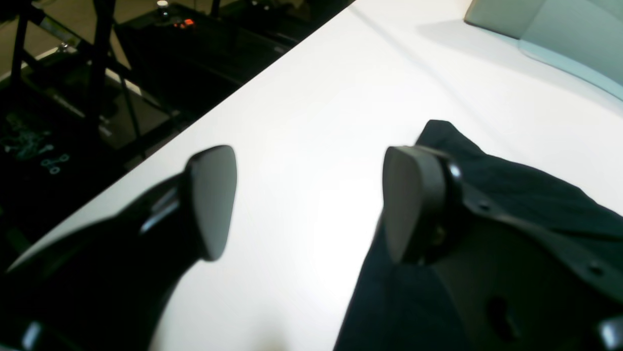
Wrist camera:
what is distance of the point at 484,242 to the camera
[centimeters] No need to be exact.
7 centimeters
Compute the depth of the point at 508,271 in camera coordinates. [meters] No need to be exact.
0.06 meters
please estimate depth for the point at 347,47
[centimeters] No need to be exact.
46 centimeters
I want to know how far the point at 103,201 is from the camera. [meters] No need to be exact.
0.24 meters
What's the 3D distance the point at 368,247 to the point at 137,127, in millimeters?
903 millimeters
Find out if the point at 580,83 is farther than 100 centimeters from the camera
no
